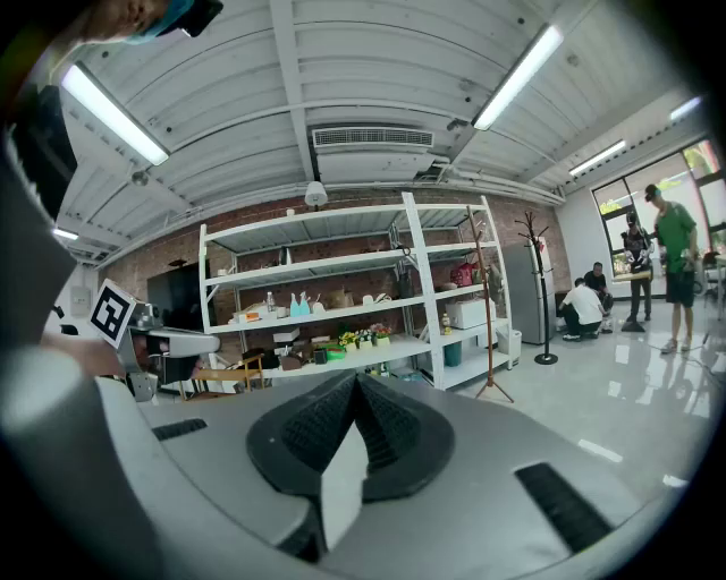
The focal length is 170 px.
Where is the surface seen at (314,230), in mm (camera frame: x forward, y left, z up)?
(1688, 462, 607)

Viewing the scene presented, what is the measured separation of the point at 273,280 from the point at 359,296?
3.137ft

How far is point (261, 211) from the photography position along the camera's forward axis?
1917 millimetres

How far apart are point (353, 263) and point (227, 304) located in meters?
1.65

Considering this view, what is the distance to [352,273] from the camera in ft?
6.53

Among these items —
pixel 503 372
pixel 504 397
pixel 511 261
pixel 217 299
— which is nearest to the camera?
pixel 504 397

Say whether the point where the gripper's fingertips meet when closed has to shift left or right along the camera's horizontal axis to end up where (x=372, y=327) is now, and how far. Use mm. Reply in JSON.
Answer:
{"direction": "right", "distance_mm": 137}

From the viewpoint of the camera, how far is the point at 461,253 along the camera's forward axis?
1.92m

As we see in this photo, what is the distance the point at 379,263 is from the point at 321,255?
2.270 feet

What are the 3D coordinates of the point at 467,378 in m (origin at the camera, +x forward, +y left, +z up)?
(1.366, -1.027, -0.853)

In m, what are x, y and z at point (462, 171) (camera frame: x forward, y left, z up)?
(1.807, -1.352, 1.556)

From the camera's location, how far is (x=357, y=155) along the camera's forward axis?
1.50m

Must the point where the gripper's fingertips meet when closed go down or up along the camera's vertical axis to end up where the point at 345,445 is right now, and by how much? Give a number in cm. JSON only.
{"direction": "down", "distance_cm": 113.9}

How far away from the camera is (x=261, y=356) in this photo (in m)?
1.26

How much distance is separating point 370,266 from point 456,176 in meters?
1.71

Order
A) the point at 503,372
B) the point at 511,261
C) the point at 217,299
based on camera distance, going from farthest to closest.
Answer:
the point at 511,261
the point at 217,299
the point at 503,372

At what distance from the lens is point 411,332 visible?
192.7cm

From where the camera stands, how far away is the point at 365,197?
6.788ft

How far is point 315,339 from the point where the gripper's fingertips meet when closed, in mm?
1790

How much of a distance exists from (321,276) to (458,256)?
178.1cm

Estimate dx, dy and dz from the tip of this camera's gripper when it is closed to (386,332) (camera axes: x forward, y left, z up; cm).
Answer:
(146.8, -25.6, -35.3)

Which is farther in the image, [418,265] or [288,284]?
[288,284]

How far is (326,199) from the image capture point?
1494mm

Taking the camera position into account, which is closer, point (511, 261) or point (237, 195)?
point (237, 195)

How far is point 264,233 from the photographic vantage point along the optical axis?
1.49 m

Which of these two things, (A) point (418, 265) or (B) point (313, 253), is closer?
(A) point (418, 265)

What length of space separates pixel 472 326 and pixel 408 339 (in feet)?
2.16
